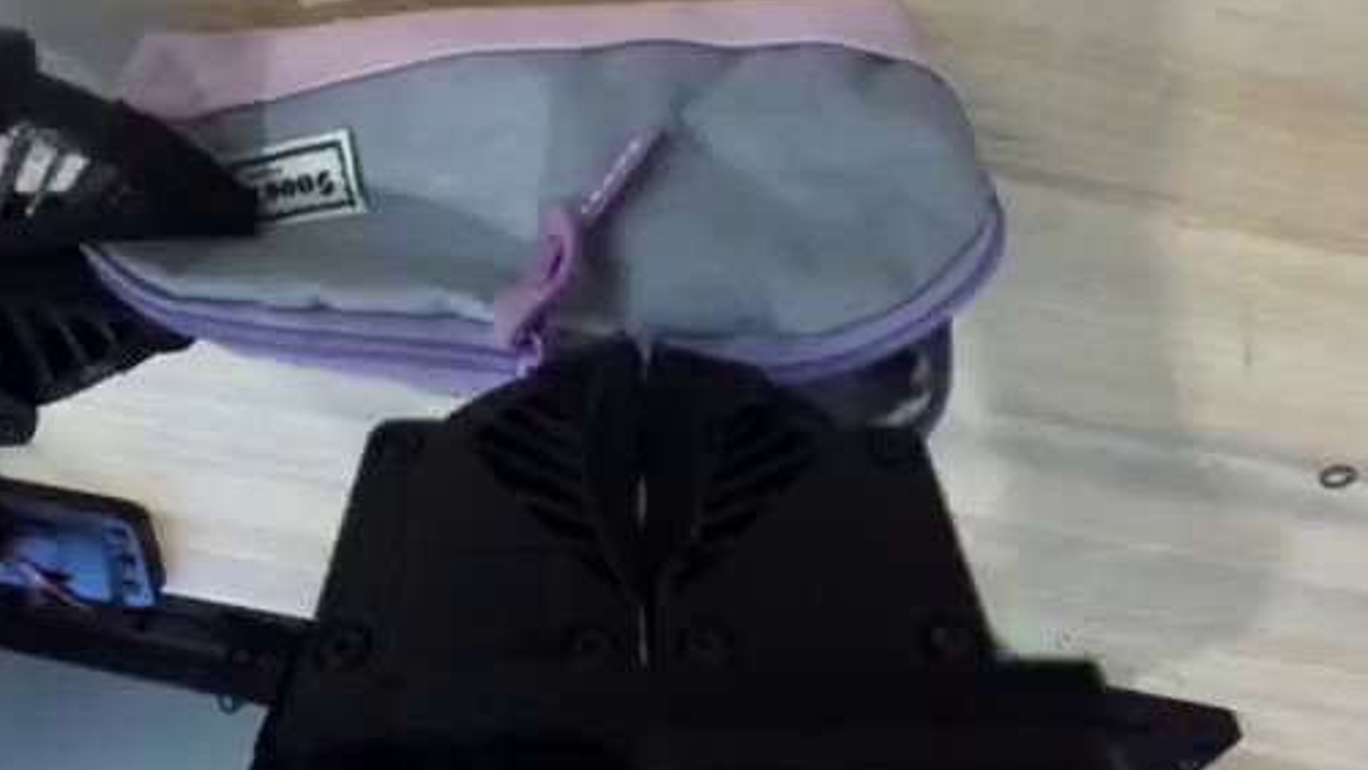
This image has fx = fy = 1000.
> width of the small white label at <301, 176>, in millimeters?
It's about 25 mm across.
